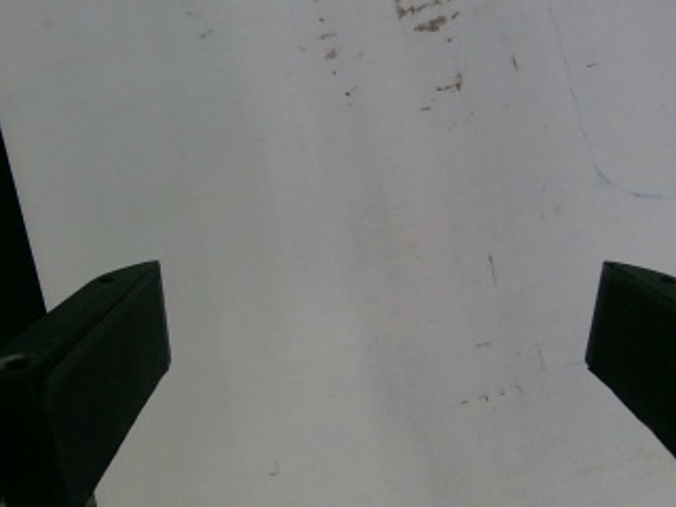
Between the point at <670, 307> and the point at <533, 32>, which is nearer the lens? point at <670, 307>
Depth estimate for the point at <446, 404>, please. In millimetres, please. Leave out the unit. 239
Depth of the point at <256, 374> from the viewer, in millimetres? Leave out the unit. 243
